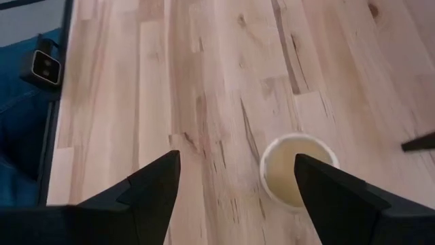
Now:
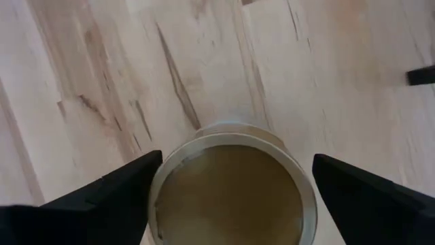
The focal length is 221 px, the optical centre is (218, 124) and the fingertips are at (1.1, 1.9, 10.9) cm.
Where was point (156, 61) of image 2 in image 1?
[237, 119]
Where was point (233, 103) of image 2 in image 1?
[282, 149]
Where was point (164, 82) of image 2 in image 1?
[240, 132]
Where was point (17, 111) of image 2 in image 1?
[141, 136]
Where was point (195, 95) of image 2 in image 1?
[259, 142]
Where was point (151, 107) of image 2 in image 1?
[229, 146]
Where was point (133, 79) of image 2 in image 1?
[221, 127]
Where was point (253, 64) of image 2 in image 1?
[298, 127]
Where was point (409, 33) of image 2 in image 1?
[398, 119]
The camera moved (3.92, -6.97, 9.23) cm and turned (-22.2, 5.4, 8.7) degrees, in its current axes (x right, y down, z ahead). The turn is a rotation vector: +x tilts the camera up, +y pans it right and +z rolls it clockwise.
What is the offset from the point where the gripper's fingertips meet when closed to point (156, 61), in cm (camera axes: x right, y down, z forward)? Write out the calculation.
In image 1: (237, 119)
Lens distortion: small
Without the rotation = (237, 119) rotated by (22.2, -5.4, -8.7) degrees = (209, 27)
Shift in x = 209 − 156 = 53 px
Pixels from centre = 209 − 218 = -9 px
Depth = (focal length × move right − pixels from centre × move ahead) ÷ shift = (221 × 3.92 − (-9) × 9.23) ÷ 53 = (866.32 − (-83.07)) ÷ 53 = 949.39 ÷ 53 = 17.9 cm
Right of the camera = (x − centre x) × depth ÷ focal length = (156 − 218) × 17.9 ÷ 221 = -5.0 cm
Down from the camera = (y − centre y) × depth ÷ focal length = (61 − 124) × 17.9 ÷ 221 = -5.1 cm
Offset = (right, down, depth) − fingertips = (-5.0, -5.1, 17.9) − (1.1, 1.9, 10.9) = (-6.1, -7.0, 7.0) cm
Between the fingers? no
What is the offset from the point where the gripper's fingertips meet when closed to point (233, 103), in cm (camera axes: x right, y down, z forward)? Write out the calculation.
In image 1: (282, 149)
Lens distortion: small
Without the rotation = (282, 149) rotated by (22.2, -5.4, -8.7) degrees = (258, 54)
Shift in y = 54 − 103 = -49 px
Pixels from centre = 54 − 124 = -70 px
Depth = (focal length × move down − pixels from centre × move ahead) ÷ shift = (221 × (-6.97) − (-70) × 9.23) ÷ (-49) = (-1540.37 − (-646.1)) ÷ (-49) = -894.27 ÷ (-49) = 18.3 cm
Right of the camera = (x − centre x) × depth ÷ focal length = (233 − 218) × 18.3 ÷ 221 = 1.2 cm
Down from the camera = (y − centre y) × depth ÷ focal length = (103 − 124) × 18.3 ÷ 221 = -1.7 cm
Offset = (right, down, depth) − fingertips = (1.2, -1.7, 18.3) − (1.1, 1.9, 10.9) = (0.1, -3.6, 7.4) cm
Between the fingers? no
